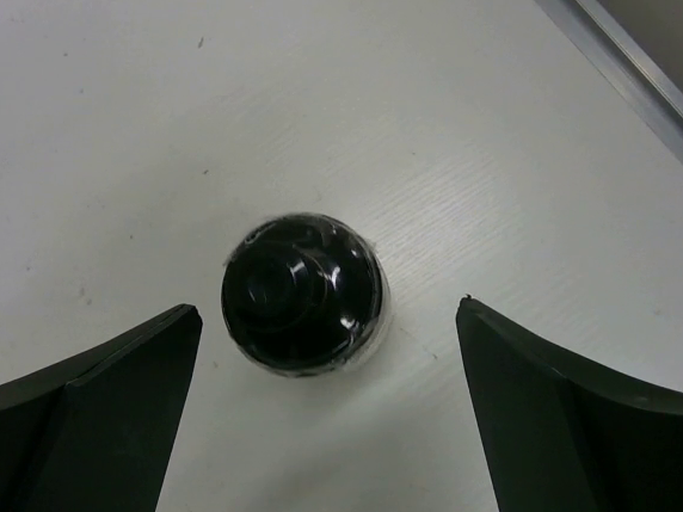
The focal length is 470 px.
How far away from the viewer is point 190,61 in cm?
30.8

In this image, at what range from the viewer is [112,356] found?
0.099 meters

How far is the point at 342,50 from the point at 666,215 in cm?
21.6

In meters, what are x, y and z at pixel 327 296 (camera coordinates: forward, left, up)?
(0.144, 0.004, -0.012)

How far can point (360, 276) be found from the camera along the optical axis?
156 mm

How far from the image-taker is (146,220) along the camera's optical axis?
0.955 feet

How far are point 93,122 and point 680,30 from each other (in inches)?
14.55

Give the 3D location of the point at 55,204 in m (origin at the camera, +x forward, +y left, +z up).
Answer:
(0.299, 0.184, 0.033)

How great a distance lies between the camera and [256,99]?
0.977 ft

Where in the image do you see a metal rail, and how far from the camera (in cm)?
(627, 57), 28.5 cm

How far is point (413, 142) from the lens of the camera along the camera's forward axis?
28.2cm

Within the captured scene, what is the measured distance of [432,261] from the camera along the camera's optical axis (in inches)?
10.59

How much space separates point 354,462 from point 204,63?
0.262 m

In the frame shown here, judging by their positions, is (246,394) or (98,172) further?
(98,172)

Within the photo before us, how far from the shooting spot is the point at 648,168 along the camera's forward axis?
267 mm

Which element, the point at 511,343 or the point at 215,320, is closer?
the point at 511,343

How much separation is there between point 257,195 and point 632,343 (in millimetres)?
228

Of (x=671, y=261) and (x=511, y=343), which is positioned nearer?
(x=511, y=343)
